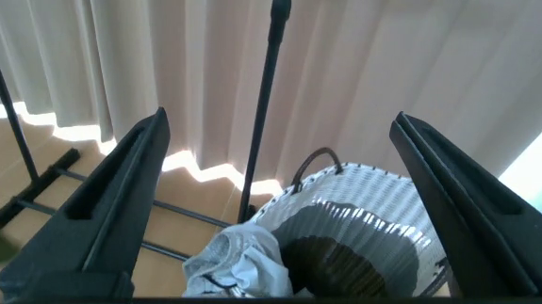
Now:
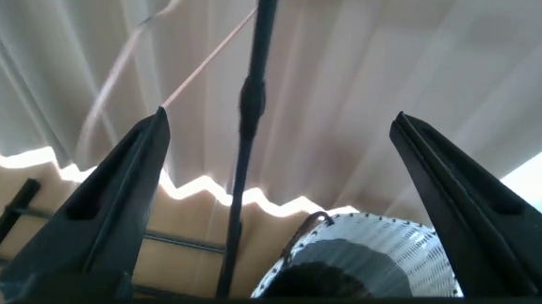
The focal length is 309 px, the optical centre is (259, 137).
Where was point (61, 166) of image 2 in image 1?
[103, 140]
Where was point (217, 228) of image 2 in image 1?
[231, 209]
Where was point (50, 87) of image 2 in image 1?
[112, 59]
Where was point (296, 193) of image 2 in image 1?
hidden
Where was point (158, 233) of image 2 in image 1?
[176, 206]
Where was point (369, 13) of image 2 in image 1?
[376, 2]
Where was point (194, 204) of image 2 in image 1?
[214, 188]
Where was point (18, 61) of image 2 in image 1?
[94, 35]
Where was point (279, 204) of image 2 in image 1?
hidden
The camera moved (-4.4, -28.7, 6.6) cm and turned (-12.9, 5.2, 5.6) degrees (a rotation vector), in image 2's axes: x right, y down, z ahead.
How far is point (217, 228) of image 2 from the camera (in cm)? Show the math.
In image 1: (231, 209)
Lens distortion: small
Without the rotation = (231, 209) rotated by (12.9, -5.2, -5.6) degrees = (207, 142)
Disparity in y = 142 - 228 = -86 px
Pixels from centre = 142 - 137 = 5 px
Depth = (focal length * move down - pixels from centre * move ahead) / disparity = (309 * (-28.7) - 5 * 6.6) / (-86) = (-8868.3 - 33) / (-86) = -8901.3 / (-86) = 103.5 cm
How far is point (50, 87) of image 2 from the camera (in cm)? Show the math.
In image 1: (112, 59)
Lens distortion: small
Without the rotation = (112, 59) rotated by (12.9, -5.2, -5.6) degrees = (49, -8)
Disparity in y = -8 - 87 = -95 px
Pixels from centre = -8 - 137 = -145 px
Depth = (focal length * move down - pixels from centre * move ahead) / disparity = (309 * (-28.7) - (-145) * 6.6) / (-95) = (-8868.3 - (-957)) / (-95) = -7911.3 / (-95) = 83.3 cm
